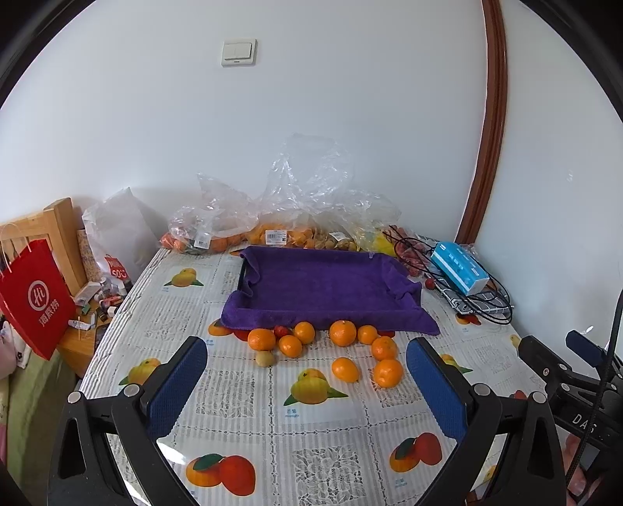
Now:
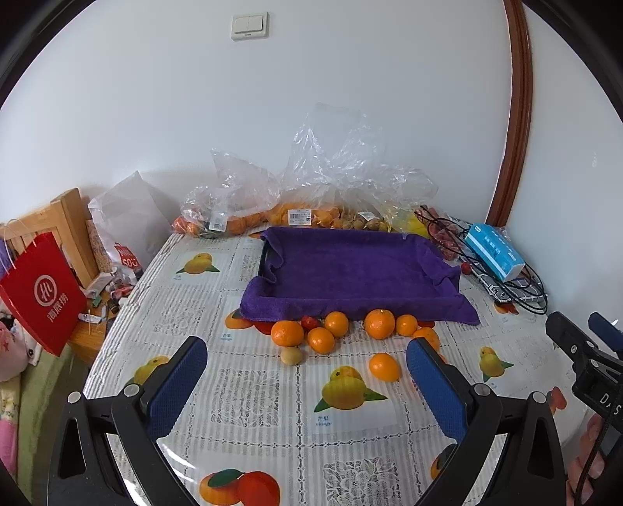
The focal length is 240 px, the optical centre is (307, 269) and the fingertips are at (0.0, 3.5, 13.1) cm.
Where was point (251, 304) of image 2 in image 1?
[231, 315]
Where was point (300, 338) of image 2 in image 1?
[272, 344]
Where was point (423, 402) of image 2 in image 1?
[381, 400]
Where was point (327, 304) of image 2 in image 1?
[296, 315]
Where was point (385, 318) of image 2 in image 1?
[346, 328]
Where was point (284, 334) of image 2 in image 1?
[259, 340]
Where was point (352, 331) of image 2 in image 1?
[318, 339]
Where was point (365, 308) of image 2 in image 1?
[329, 319]
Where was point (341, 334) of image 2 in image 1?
[308, 341]
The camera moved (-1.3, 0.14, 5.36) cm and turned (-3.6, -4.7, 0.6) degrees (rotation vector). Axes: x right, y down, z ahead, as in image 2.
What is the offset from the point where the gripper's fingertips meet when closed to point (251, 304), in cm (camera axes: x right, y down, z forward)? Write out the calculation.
In image 1: (231, 315)
Lens distortion: small
Corrected for the turn = (231, 315) rotated by (3.6, 4.7, -0.6) degrees = (253, 299)
Parallax in y = 299 - 304 = -5 px, too small to triangulate
Estimated depth ≈ 32.4 cm
Right of the camera ≈ -7.7 cm
Down from the camera ≈ 4.9 cm
Offset = (right, down, depth) - fingertips = (-7.7, 4.9, 32.4) - (0.0, 3.5, 13.1) = (-7.7, 1.4, 19.3) cm
Would the fingertips close on that exact spot? no
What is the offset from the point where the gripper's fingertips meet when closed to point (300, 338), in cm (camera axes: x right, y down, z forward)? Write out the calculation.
In image 1: (272, 344)
Lens distortion: too large to triangulate
Estimated depth ≈ 29.0 cm
Right of the camera ≈ -0.9 cm
Down from the camera ≈ 8.5 cm
Offset = (right, down, depth) - fingertips = (-0.9, 8.5, 29.0) - (0.0, 3.5, 13.1) = (-0.9, 5.0, 15.9) cm
Would the fingertips close on that exact spot? no
